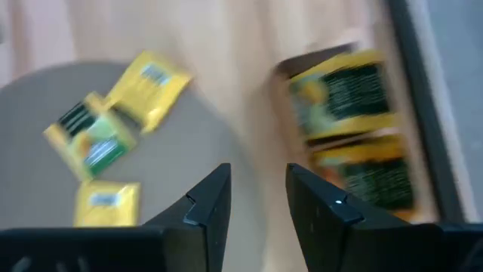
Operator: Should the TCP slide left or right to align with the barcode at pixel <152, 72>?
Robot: left
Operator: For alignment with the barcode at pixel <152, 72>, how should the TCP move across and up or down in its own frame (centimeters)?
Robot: left: 10.8, up: 2.6
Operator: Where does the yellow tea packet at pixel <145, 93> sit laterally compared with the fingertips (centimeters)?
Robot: left: 11.4
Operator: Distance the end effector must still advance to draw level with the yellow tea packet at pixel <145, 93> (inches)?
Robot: 6.7
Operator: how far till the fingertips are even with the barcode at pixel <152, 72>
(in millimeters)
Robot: 184
